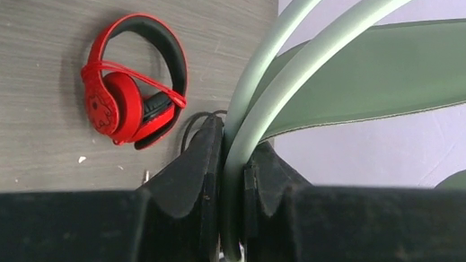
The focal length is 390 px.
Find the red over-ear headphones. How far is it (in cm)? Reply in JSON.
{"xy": [132, 117], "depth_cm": 46.4}
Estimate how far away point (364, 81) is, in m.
0.119
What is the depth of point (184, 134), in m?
0.656
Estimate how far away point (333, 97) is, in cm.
11.9
